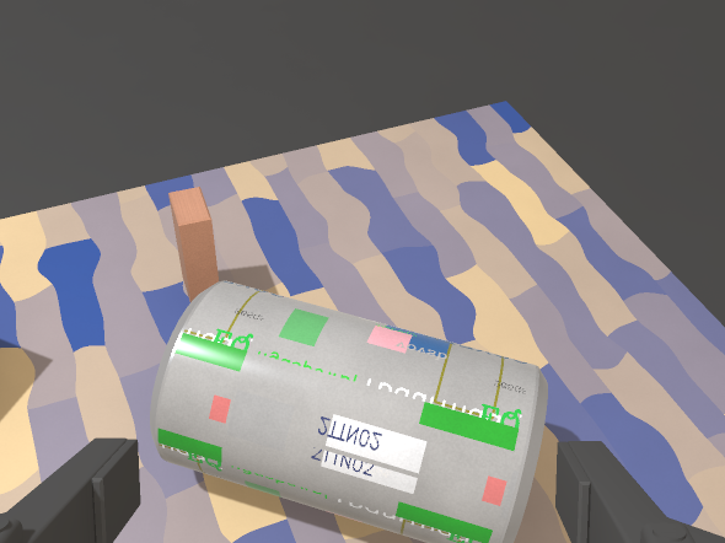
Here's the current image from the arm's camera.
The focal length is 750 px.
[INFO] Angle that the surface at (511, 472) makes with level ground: 38 degrees
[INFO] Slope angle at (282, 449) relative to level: 59 degrees
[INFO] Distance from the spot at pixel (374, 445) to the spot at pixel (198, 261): 4.8 inches
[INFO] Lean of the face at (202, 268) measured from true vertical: 0 degrees
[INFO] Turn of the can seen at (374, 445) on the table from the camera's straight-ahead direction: 77 degrees
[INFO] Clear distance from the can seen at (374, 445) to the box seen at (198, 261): 1.1 inches
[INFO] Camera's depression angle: 48 degrees
